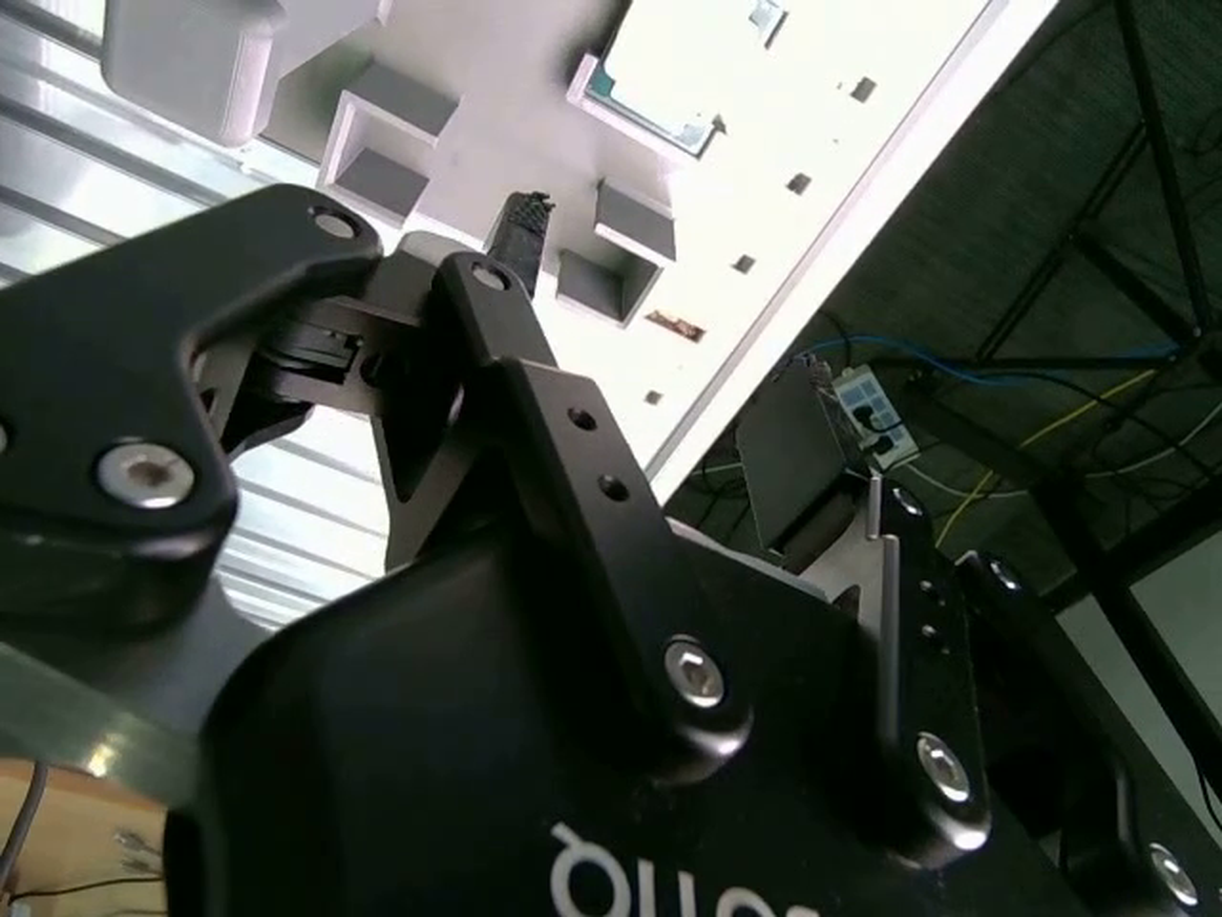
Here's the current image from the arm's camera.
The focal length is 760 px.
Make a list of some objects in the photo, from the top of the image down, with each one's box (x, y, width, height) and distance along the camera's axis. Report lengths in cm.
1. black metal frame: [899, 0, 323, 787], 118.3 cm
2. white panel: [647, 0, 409, 499], 27.8 cm
3. white power strip: [834, 365, 86, 105], 132.4 cm
4. black metal frame: [1044, 478, 178, 135], 108.3 cm

